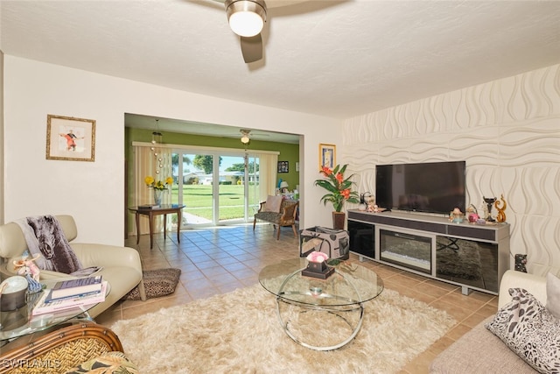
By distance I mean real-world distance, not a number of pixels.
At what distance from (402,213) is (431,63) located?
6.71ft

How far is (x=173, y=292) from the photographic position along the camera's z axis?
8.89 ft

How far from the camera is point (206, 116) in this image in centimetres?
351

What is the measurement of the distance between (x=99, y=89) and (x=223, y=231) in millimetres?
4025

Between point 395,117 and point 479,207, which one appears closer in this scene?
point 479,207

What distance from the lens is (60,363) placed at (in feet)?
3.35

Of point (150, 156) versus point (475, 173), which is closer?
point (475, 173)

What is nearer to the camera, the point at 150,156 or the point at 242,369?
the point at 242,369

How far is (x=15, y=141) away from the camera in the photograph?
244 cm

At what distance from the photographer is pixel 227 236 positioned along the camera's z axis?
18.3ft

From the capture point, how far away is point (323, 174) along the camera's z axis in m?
4.77

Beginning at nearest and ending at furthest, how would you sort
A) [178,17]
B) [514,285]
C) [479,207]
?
[514,285], [178,17], [479,207]

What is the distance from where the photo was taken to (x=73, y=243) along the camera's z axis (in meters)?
2.47

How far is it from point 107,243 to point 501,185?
479cm

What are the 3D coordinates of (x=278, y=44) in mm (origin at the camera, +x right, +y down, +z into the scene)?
(-12, -1263, 2133)

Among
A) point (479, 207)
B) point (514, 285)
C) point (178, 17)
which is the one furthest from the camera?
point (479, 207)

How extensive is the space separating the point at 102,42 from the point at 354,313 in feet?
11.0

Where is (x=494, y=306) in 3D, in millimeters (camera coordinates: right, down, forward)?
(2172, 1203, 2436)

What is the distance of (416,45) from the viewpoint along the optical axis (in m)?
2.17

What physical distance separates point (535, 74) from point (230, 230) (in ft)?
19.3

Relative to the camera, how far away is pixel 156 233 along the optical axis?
19.0ft

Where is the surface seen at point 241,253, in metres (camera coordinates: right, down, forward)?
(-0.67, 1.17, 4.23)

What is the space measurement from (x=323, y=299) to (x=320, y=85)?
2495 millimetres
